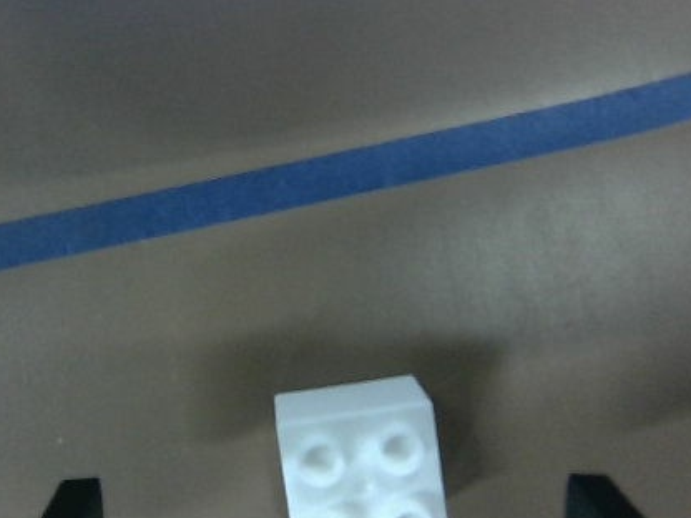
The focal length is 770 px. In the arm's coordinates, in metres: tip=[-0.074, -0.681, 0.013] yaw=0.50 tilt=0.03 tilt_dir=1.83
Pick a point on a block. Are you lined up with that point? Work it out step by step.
Block: pixel (361, 492)
Going straight down, the gripper lands at: (337, 489)
Error right in the image ≈ 0.004 m
Error up in the image ≈ 0.001 m
Image right, in the arm's axes = (cos(yaw), sin(yaw)) = (cos(0.50), sin(0.50)) = (0.878, 0.479)
Image up, in the arm's axes = (-sin(yaw), cos(yaw)) = (-0.479, 0.878)
Move = error right × image right + error up × image up = 0.004 × (0.878, 0.479) + 0.001 × (-0.479, 0.878) = (0.003, 0.003) m
Target = tip + move = (-0.074, -0.681) + (0.003, 0.003) = (-0.071, -0.678) m
Length of the move = √(0.003² + 0.003²) = 0.004 m
Lined up (within 0.02 m)? 0.004 < 0.02, so yes
